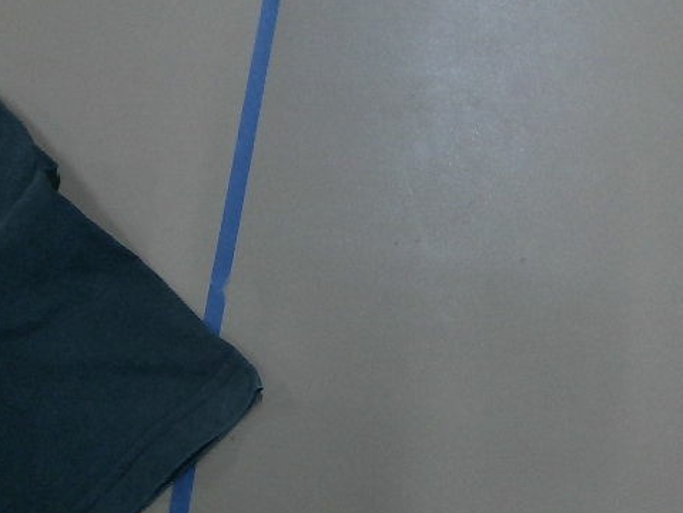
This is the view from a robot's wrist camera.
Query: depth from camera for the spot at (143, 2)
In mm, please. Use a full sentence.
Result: From the lens, the spot at (143, 2) is about 392mm away.
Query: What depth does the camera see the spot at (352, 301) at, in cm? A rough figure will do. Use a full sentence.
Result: From where the picture was taken, the spot at (352, 301) is about 34cm away.
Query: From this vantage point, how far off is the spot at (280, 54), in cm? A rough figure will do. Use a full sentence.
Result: Measured from the camera, the spot at (280, 54) is 38cm away.
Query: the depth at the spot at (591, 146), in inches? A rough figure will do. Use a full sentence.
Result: From the viewpoint of this photo, the spot at (591, 146) is 14in away.
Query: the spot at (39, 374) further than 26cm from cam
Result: yes
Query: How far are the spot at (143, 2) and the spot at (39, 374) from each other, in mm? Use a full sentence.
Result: The spot at (143, 2) and the spot at (39, 374) are 218mm apart.
